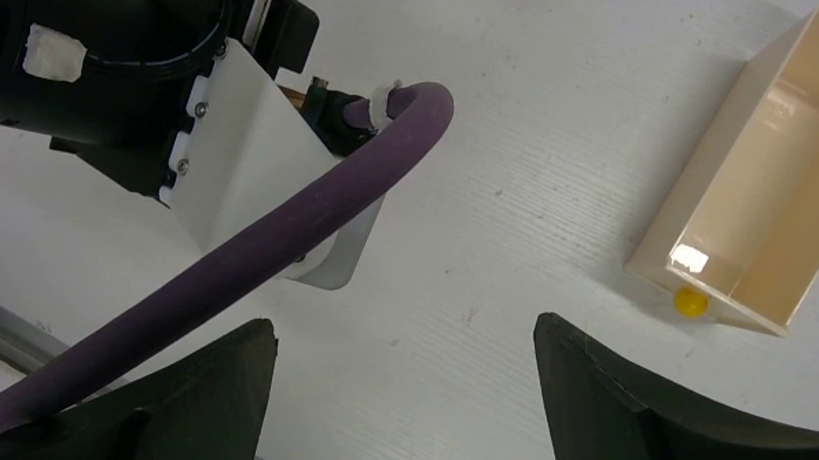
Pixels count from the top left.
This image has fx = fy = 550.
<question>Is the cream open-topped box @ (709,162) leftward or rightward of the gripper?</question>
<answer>Hmm, right.</answer>
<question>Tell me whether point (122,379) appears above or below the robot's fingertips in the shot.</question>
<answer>In the shot, point (122,379) is below the robot's fingertips.</answer>
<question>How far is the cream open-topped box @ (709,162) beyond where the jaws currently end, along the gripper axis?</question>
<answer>0.165 m or so.</answer>
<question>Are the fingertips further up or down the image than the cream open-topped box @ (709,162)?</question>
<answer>The fingertips are further down in the image.</answer>
